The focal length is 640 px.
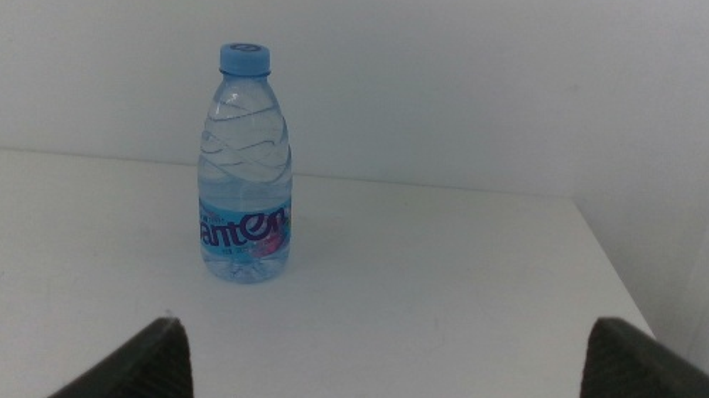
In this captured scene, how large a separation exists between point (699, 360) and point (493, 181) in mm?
273

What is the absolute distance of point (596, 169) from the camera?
2.102 feet

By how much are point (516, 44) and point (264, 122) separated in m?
0.278

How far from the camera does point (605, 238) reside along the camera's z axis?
2.212 feet

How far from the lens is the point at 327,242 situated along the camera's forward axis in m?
0.534

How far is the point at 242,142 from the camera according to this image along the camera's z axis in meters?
0.421

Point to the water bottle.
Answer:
(245, 165)

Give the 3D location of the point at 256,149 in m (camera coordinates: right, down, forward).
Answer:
(-0.065, -0.033, 0.425)

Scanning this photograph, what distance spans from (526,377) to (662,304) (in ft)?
1.259

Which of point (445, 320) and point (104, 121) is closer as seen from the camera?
point (445, 320)

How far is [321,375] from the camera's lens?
384mm

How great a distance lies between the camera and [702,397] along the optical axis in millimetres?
87

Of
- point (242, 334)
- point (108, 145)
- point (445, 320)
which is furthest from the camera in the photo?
point (108, 145)

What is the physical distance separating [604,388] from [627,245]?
0.617 meters

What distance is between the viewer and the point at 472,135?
62.8cm

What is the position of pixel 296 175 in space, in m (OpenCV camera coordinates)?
(-0.059, -0.024, 0.650)

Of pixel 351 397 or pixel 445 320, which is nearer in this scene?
pixel 351 397

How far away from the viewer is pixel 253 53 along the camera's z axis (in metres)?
0.410
